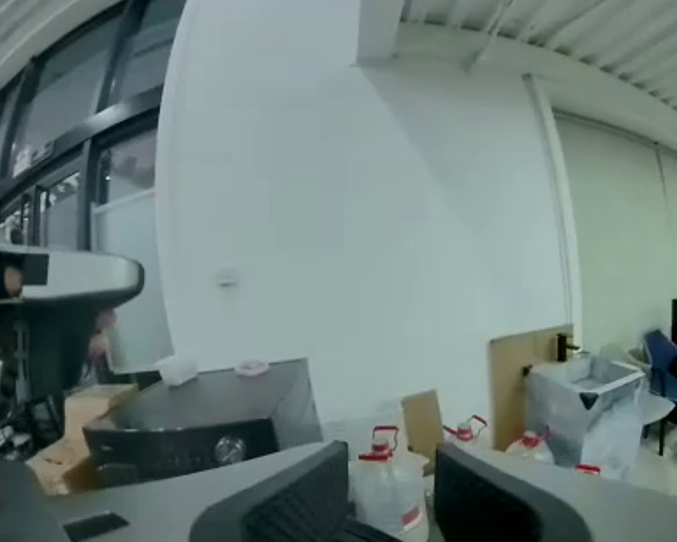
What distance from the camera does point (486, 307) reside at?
4.117 ft

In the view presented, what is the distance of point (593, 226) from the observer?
4.544ft

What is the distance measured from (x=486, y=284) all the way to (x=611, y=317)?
1.274m

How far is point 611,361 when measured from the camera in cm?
91.4

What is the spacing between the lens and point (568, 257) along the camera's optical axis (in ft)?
4.010

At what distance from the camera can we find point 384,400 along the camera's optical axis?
1253 mm

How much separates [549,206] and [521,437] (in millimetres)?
1452

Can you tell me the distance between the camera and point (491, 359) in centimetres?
122.5

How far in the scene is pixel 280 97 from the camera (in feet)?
4.483

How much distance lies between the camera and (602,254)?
1.366 metres

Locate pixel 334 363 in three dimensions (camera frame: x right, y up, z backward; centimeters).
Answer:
(-2.8, -45.4, -127.7)

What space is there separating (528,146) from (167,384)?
6.954ft

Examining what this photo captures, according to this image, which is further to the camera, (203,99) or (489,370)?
(203,99)

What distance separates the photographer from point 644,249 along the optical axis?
4.416 feet

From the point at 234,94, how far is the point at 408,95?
950mm

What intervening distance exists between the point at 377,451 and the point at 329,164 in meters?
1.286

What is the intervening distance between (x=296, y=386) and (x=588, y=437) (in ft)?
4.032

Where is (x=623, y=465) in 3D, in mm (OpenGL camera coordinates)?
(1374, -943, -613)

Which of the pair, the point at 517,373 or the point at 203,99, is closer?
the point at 517,373

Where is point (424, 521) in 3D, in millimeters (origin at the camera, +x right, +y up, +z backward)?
(285, -963, -717)
